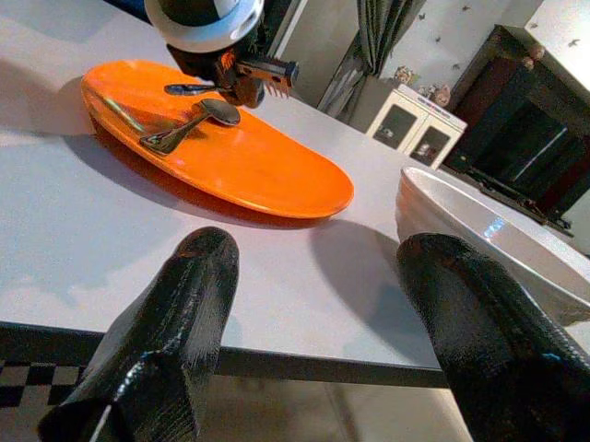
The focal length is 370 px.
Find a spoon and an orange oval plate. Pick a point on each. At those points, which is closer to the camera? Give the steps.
Spoon: pixel (164, 142), depth ≈ 23.4 cm
Orange oval plate: pixel (246, 163), depth ≈ 29.9 cm
Compare the depths: 23.4 < 29.9
Answer: spoon
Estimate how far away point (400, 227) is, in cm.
28.4
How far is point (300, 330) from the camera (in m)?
0.167
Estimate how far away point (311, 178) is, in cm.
33.9
